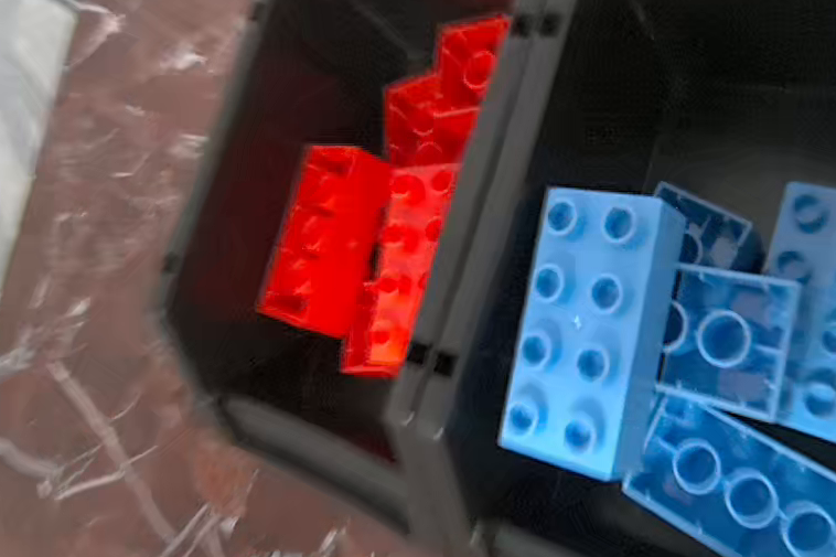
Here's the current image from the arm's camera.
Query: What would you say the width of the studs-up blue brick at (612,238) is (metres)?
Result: 0.036 m
